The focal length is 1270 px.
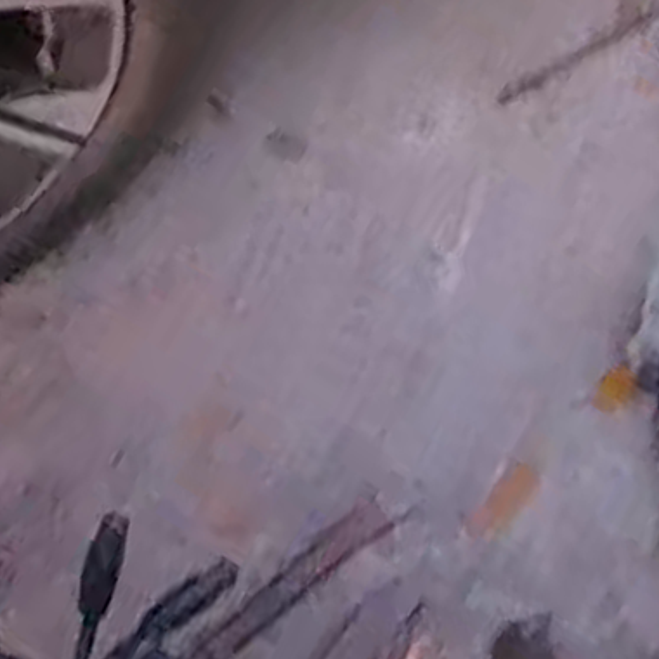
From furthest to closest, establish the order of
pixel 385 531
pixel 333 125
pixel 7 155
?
1. pixel 333 125
2. pixel 385 531
3. pixel 7 155

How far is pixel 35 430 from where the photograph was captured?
0.918 metres

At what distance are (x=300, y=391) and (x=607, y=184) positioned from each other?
0.296 meters

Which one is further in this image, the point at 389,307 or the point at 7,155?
the point at 389,307

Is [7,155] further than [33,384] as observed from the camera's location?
No

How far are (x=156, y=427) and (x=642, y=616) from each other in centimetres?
36.0

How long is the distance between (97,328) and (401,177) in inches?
10.28

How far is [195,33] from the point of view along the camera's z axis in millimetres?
747

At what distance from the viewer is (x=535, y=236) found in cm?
98.7

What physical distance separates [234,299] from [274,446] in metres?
0.113

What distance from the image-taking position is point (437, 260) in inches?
38.48

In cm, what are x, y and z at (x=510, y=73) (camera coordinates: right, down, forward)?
(14.9, -20.9, 102.4)

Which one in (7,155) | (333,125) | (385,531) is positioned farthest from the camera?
(333,125)

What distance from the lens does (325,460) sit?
0.922m

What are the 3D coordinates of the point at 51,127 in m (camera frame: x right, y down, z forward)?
(-0.166, -0.120, 0.750)

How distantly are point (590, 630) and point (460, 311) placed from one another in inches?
9.37

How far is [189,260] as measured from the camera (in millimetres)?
958

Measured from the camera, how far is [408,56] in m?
1.019

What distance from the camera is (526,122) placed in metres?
1.014

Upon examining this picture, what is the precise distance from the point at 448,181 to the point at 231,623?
0.367 metres

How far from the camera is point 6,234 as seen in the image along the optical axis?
2.768 feet

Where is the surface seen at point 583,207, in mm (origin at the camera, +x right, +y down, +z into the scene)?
(200, -96, 996)
